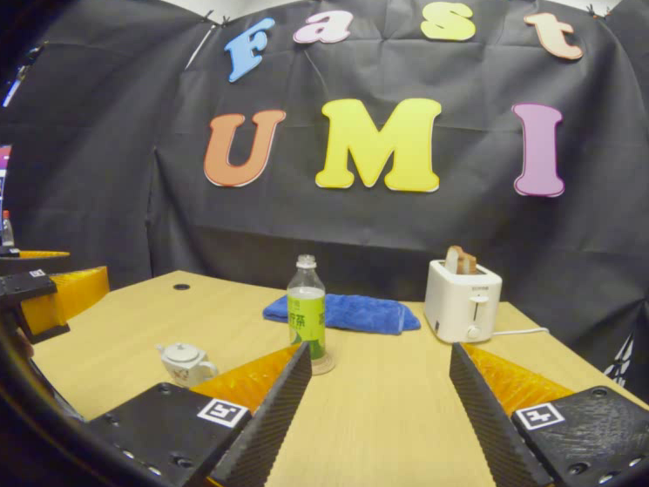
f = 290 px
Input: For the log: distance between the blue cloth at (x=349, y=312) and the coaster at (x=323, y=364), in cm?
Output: My estimate is 21.7 centimeters.
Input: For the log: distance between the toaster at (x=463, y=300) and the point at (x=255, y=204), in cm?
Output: My estimate is 71.5 centimeters.
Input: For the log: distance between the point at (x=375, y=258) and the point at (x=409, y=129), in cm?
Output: My estimate is 43.3 centimeters.
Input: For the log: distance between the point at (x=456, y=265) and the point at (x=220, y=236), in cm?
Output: My estimate is 79.3 centimeters.
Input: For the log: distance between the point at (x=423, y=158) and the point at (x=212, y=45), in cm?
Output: My estimate is 130.8 centimeters.
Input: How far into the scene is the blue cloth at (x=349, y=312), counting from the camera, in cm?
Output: Its depth is about 65.0 centimeters.
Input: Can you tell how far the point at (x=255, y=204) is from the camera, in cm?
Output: Around 91.7 centimeters.
